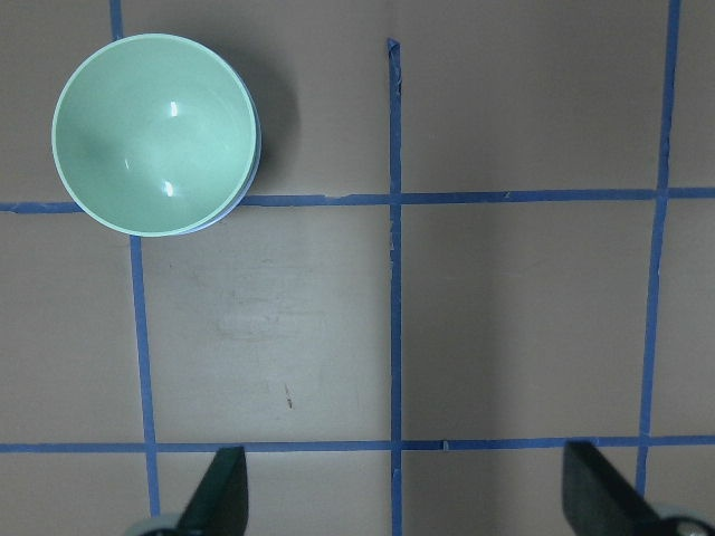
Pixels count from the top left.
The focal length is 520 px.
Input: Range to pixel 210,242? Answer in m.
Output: 0.474m, roughly.
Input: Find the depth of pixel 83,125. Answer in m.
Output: Pixel 83,125 sits about 0.406m away.
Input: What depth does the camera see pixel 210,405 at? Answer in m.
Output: The depth is 0.496m.
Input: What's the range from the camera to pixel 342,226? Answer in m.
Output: 0.470m, roughly.
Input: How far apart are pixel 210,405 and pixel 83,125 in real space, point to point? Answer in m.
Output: Approximately 0.270m.
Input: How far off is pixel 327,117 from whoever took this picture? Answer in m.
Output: About 0.456m.
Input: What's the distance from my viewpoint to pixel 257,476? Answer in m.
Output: It's roughly 0.506m from the lens.
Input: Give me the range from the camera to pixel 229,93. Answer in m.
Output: 0.415m or so.
